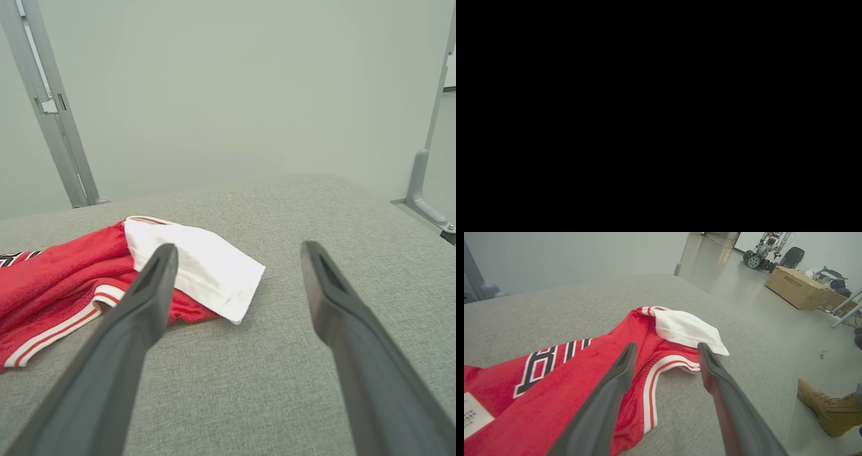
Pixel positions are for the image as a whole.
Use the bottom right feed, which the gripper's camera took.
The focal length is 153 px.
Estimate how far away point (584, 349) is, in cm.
16.5
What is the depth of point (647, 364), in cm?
19.2
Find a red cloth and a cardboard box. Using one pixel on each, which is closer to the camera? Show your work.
Red cloth: pixel (566, 372), depth ≈ 14.2 cm
Cardboard box: pixel (800, 287), depth ≈ 169.2 cm
Compare the depths: 14.2 < 169.2
Closer to the camera: red cloth
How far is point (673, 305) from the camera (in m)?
0.35
